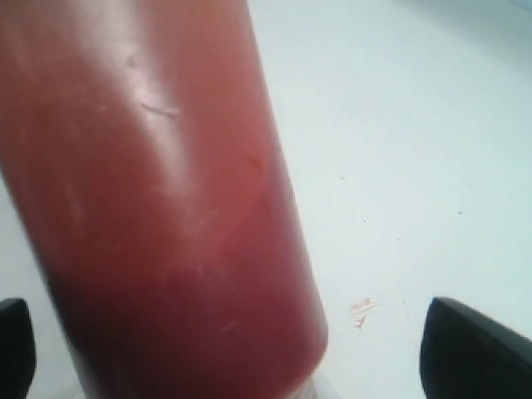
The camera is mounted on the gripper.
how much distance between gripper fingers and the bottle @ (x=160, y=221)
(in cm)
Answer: Roughly 4.8 cm.
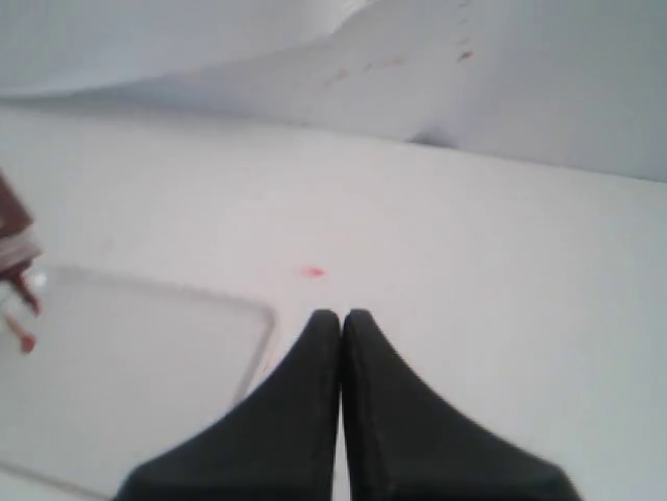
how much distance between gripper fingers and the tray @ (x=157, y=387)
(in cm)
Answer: Roughly 34.2 cm.
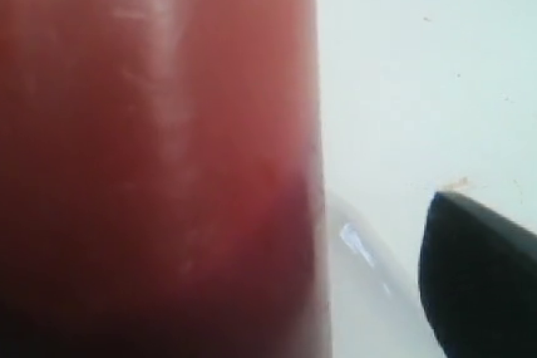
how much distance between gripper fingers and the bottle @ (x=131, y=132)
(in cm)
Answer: Roughly 4.5 cm.
